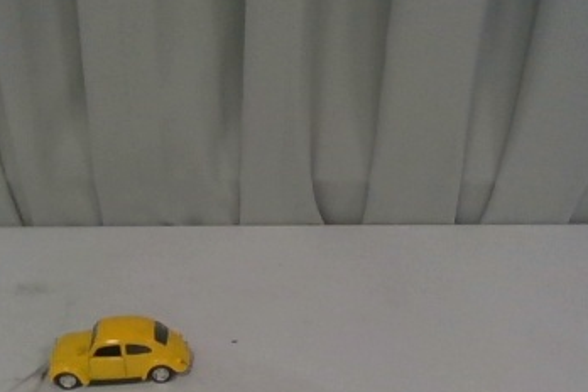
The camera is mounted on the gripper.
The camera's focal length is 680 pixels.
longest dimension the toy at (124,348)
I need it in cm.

Around 9.4 centimeters

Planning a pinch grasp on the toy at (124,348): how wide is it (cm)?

Around 4.6 centimeters

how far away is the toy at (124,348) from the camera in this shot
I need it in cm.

Around 46.4 centimeters

